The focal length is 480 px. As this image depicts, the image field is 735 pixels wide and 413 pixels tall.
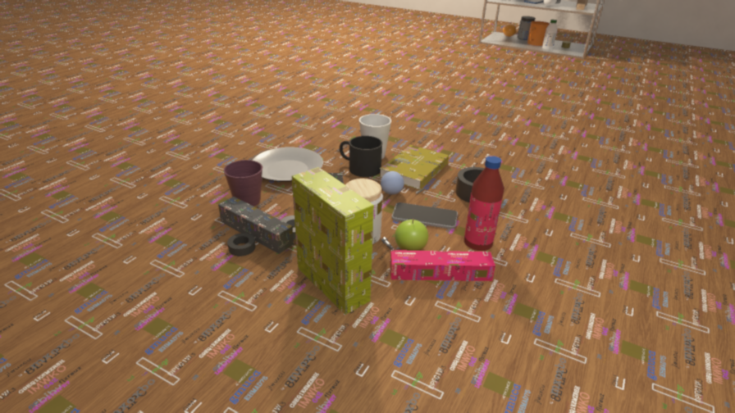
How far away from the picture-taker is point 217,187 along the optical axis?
3.924 ft

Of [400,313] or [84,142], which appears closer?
[400,313]

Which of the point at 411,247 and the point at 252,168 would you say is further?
the point at 252,168

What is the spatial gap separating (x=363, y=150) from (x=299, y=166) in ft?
0.63

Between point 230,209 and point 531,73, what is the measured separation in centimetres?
154.5

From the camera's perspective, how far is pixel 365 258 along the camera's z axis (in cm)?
80.5

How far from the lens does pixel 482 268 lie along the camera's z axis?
2.973 feet

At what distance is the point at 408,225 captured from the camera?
38.05 inches

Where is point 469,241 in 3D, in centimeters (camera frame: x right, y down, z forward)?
(21.3, 7.3, 100.5)

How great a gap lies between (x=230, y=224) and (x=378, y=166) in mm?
414

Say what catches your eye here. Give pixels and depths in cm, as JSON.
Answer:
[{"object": "plate", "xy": [287, 162], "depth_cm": 130.7}, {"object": "bottle", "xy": [485, 206], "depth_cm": 94.7}, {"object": "box", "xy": [441, 265], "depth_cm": 90.2}, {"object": "ball", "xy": [392, 183], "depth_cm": 115.0}]

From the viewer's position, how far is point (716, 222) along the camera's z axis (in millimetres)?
1118

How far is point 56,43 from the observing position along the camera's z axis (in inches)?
89.29

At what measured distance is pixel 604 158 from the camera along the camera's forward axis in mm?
1385

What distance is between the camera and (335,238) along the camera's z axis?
30.54 inches

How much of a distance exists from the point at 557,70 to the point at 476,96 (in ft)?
1.83

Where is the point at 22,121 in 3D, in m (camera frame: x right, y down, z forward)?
(-1.074, -0.264, 1.502)

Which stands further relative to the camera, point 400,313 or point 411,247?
point 411,247
